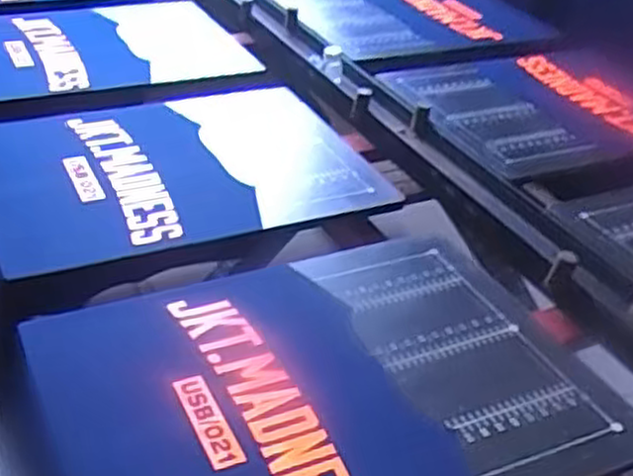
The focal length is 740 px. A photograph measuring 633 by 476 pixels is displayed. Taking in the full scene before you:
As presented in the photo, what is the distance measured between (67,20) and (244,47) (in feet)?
1.16

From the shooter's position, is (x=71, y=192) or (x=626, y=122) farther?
(x=626, y=122)

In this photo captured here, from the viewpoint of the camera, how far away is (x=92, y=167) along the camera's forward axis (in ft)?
3.48

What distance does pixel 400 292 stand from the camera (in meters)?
0.96

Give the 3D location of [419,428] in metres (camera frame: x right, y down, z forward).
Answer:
(0.104, 0.196, 0.790)

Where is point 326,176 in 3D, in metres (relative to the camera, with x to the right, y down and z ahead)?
(0.014, -0.093, 1.135)

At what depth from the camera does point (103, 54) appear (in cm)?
134.1

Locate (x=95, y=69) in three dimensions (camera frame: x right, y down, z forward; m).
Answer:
(-0.405, -0.310, 1.324)

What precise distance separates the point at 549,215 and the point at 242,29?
720 mm

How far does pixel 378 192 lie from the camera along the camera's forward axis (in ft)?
3.70

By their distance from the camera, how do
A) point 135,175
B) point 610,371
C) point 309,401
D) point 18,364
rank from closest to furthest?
point 309,401, point 610,371, point 135,175, point 18,364

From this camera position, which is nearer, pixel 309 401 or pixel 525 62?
pixel 309 401

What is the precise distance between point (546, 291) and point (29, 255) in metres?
0.66

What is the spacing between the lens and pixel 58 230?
3.101 ft

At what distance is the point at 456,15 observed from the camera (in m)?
1.72

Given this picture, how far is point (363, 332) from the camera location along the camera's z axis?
2.946 ft

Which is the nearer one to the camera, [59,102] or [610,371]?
[610,371]

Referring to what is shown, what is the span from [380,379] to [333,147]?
1.617 feet

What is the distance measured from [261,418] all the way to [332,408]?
8.4 centimetres

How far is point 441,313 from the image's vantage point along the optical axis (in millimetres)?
932

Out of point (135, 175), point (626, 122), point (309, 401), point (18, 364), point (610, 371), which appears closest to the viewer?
point (309, 401)

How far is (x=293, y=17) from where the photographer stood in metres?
1.50

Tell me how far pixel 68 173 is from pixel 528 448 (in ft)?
2.26
